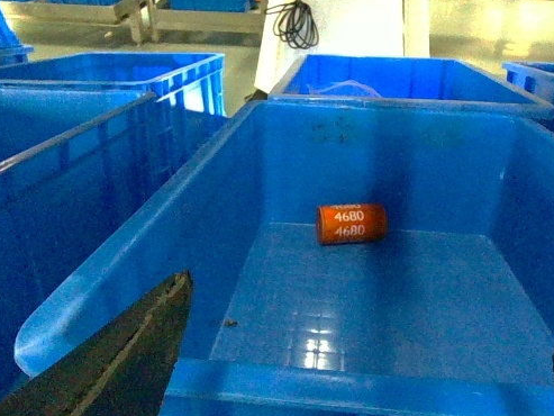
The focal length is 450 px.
[request] How long is the orange cap at (351, 223), as best you can tell in metres? Tell me briefly.
[reply] 0.085m, roughly.
[request] Before I do anything, I need to know how wide the orange cap at (351, 223) is. I need it in metres. Answer in a sentence.
[reply] It's about 0.043m across.
[request] Tell me the distance between the camera and the orange cap at (351, 223). I need it in metres. Tell me briefly.
[reply] Roughly 0.526m.
